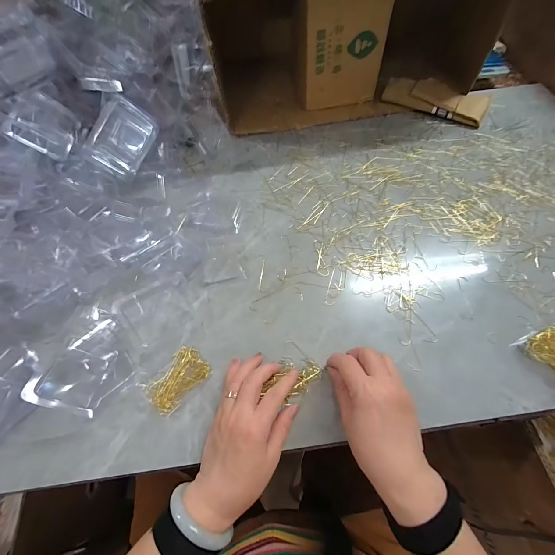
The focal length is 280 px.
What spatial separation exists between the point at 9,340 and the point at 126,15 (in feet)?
1.949

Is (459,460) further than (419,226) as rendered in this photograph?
Yes

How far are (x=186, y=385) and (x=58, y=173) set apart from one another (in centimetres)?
39.1

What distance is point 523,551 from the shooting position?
43.3 centimetres

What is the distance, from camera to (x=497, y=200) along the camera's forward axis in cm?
46.2

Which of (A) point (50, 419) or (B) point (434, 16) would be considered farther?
(B) point (434, 16)

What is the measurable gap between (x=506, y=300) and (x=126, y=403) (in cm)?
50.9

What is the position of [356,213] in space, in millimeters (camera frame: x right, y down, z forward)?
(129, -105, 454)

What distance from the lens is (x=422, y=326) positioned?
1.179 ft

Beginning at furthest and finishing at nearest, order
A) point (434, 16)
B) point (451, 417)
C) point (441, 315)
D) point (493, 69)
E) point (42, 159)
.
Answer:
1. point (493, 69)
2. point (434, 16)
3. point (42, 159)
4. point (441, 315)
5. point (451, 417)

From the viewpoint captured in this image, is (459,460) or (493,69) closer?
(459,460)

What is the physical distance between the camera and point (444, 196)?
1.538 ft

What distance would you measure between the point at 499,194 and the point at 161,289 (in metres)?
0.568

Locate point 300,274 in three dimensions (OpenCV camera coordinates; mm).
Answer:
(34, -5, 402)

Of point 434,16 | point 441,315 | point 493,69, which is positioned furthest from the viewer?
point 493,69

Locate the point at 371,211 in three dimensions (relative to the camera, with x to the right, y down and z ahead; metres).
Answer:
(0.156, -0.109, 0.457)

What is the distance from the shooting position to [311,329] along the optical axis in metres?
0.364

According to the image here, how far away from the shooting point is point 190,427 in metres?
0.317

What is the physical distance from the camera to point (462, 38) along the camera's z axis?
1.697ft

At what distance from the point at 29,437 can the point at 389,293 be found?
18.75 inches

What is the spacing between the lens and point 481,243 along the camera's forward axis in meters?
0.420

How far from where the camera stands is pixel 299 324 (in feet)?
1.208

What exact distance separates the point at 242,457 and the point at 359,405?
0.120m
